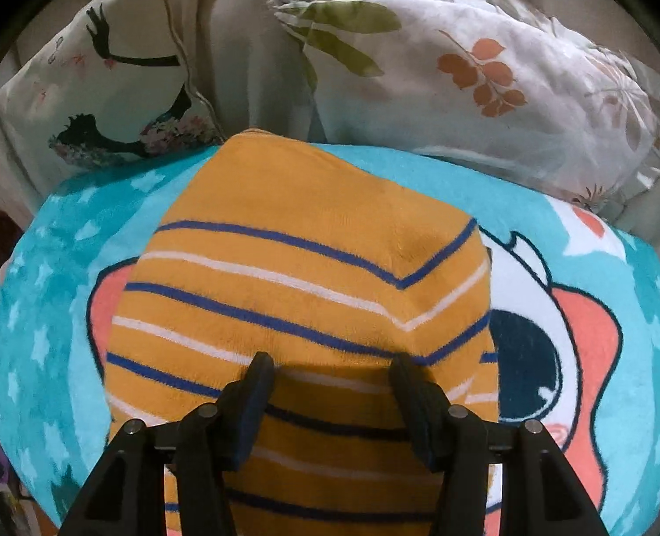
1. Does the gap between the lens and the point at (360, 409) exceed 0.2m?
No.
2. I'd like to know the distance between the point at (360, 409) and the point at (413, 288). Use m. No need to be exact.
0.06m.
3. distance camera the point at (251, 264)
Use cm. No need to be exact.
13cm.
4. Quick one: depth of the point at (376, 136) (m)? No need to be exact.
0.27m.
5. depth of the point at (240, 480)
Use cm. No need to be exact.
8cm.
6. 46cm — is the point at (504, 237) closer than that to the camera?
Yes.
